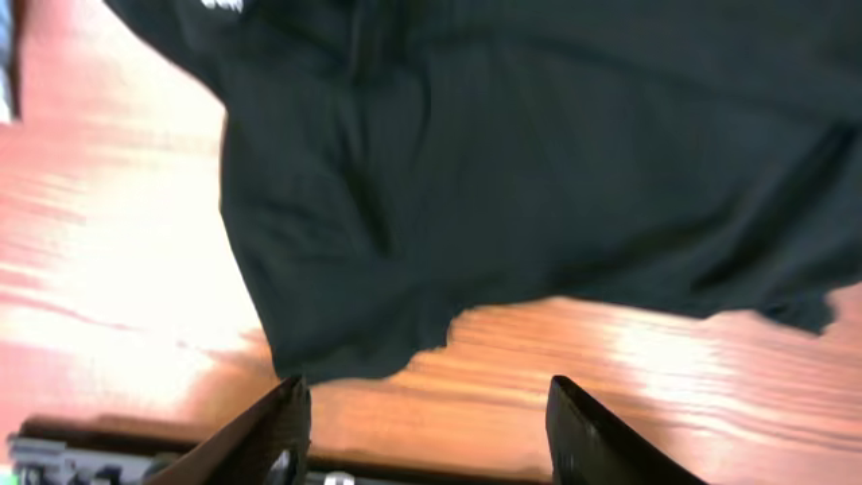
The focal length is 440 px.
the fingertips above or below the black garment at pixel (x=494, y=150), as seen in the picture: below
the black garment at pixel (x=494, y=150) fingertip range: 24.7 centimeters
